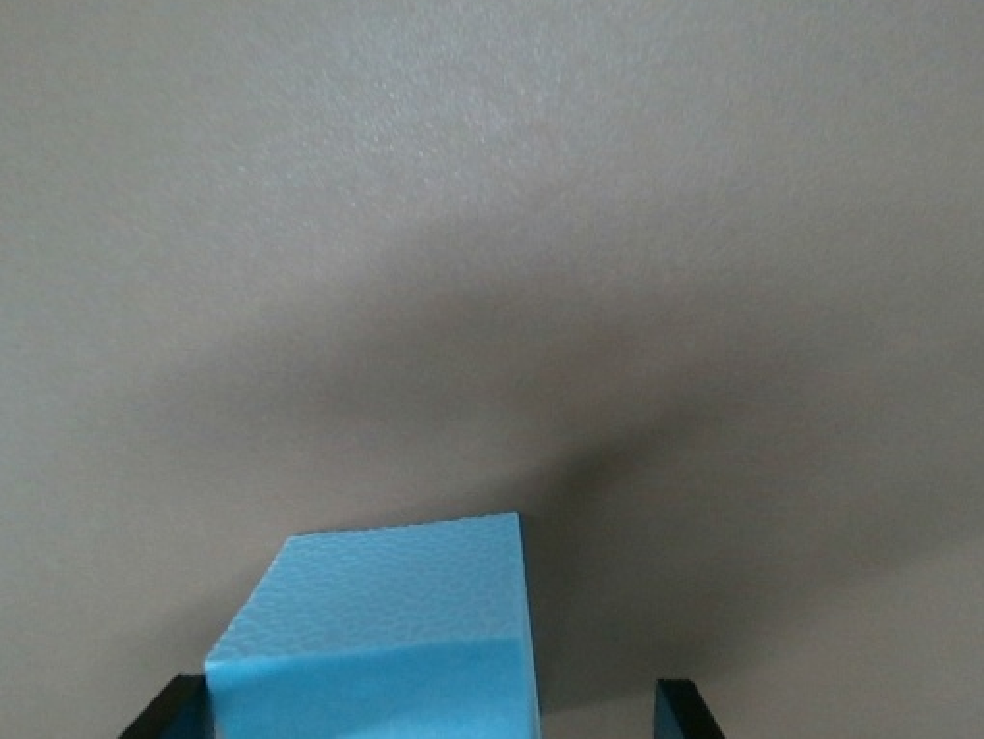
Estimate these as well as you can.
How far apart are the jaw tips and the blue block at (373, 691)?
about 4.1 cm
